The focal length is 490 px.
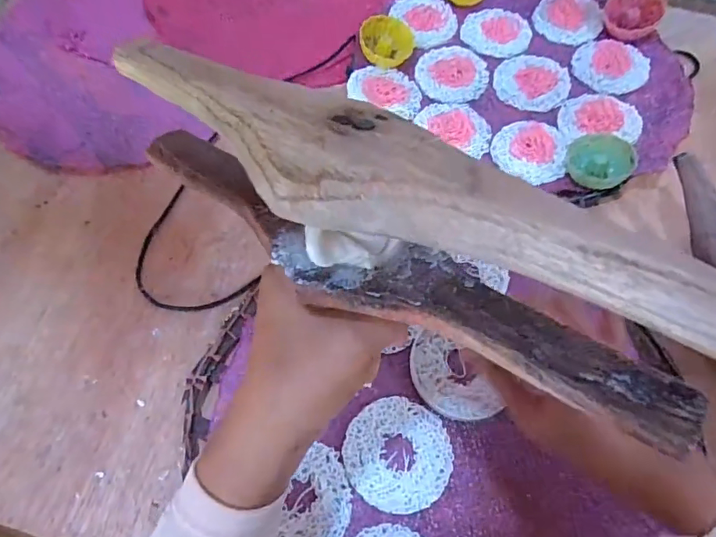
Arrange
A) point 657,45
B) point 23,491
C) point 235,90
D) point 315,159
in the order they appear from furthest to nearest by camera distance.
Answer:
point 657,45, point 23,491, point 235,90, point 315,159

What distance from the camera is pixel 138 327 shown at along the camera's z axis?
0.416 meters

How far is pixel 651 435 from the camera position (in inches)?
5.95

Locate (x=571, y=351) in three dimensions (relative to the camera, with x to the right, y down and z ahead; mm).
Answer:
(76, 29, 173)

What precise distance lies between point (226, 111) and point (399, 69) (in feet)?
1.302

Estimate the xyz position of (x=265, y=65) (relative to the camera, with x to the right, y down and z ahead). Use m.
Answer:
(-0.106, -0.232, 0.558)

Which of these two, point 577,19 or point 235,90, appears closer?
point 235,90

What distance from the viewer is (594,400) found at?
161mm

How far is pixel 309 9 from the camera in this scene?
58.3cm

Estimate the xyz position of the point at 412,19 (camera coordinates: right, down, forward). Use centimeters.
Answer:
(6.3, -28.6, 56.2)

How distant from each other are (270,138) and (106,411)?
314mm

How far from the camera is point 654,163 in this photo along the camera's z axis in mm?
473

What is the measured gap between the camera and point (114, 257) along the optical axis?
1.450 ft

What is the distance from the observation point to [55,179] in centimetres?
46.6

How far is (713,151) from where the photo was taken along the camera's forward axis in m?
0.520

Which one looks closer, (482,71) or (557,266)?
(557,266)

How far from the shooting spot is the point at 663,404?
0.157m

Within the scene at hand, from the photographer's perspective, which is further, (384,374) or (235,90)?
(384,374)

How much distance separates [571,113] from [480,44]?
132 millimetres

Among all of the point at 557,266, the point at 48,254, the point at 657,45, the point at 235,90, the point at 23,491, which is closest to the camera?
the point at 557,266

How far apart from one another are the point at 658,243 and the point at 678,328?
410 mm

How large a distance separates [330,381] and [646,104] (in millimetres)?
487

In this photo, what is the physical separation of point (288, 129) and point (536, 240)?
94mm
